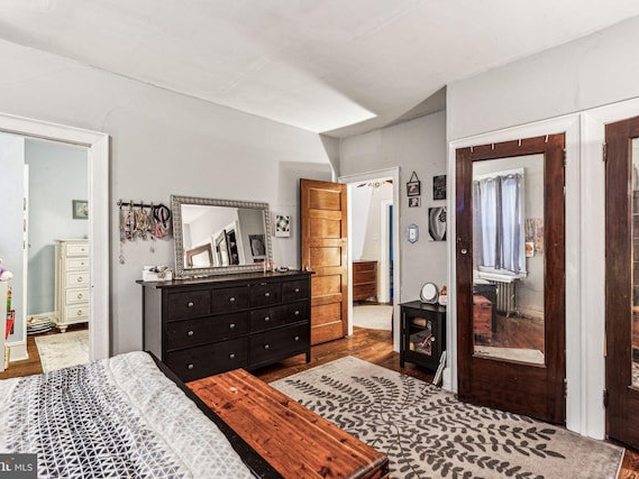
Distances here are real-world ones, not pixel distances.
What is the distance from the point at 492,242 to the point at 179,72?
2907 millimetres

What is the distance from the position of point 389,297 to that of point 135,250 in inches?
203

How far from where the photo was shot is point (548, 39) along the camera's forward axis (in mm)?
2383

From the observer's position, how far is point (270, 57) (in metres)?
2.68

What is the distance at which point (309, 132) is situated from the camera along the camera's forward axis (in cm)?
449

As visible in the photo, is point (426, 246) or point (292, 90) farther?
point (426, 246)

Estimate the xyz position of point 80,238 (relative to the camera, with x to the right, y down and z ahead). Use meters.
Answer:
(-3.66, -0.02, 5.30)

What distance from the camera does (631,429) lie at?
213 centimetres

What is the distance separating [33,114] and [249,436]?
2785 mm

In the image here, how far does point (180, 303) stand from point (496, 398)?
2586 millimetres

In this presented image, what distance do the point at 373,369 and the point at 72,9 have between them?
12.0ft

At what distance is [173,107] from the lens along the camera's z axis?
10.8ft

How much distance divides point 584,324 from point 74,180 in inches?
252

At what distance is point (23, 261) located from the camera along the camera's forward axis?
13.1 ft

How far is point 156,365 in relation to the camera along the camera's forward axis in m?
1.74

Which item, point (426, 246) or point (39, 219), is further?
point (39, 219)

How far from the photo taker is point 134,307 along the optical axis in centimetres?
305

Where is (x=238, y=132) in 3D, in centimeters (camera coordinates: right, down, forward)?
(-88, -116, 378)

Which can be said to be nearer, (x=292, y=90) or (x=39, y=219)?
(x=292, y=90)

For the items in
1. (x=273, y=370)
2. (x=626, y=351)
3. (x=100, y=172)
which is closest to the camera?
(x=626, y=351)

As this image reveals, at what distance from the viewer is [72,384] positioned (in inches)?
57.2

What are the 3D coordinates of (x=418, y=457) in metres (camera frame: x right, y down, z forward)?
(0.59, 1.30, 2.07)

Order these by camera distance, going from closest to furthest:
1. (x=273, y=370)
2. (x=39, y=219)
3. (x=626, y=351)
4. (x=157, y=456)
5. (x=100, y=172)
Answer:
1. (x=157, y=456)
2. (x=626, y=351)
3. (x=100, y=172)
4. (x=273, y=370)
5. (x=39, y=219)
